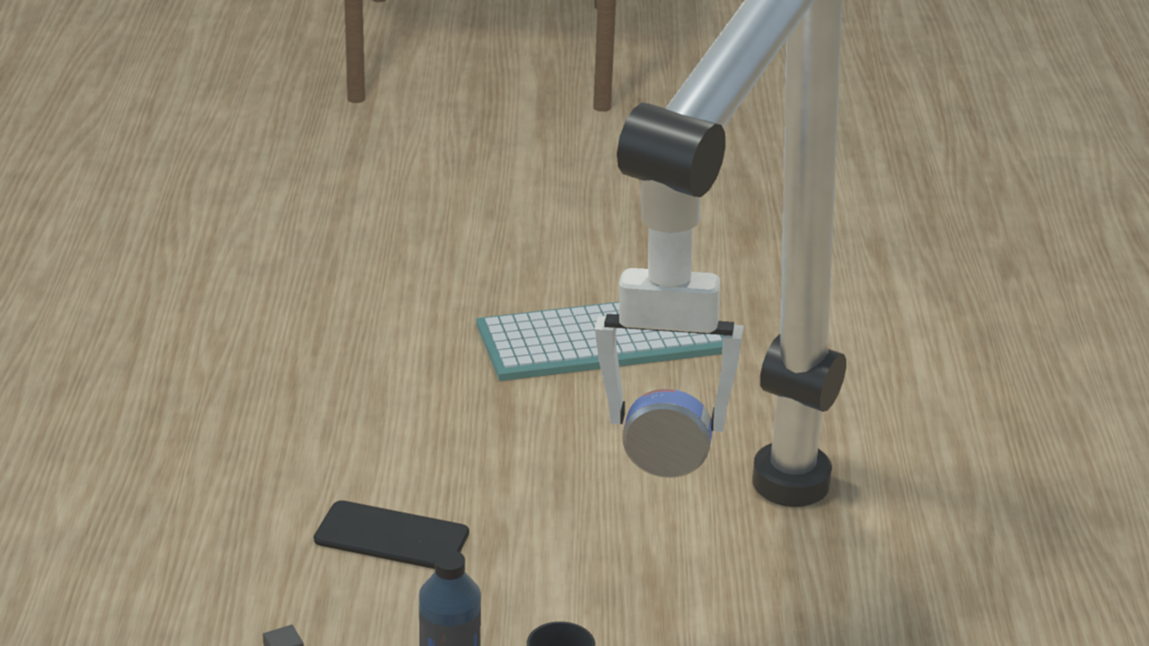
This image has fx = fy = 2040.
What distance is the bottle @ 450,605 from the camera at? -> 2.00 metres.
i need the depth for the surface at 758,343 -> 2.61 metres.
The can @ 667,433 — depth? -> 1.95 metres.
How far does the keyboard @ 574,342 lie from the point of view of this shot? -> 2.57 metres.
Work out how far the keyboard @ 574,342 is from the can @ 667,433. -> 0.63 metres.
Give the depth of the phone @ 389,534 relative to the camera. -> 2.25 metres.
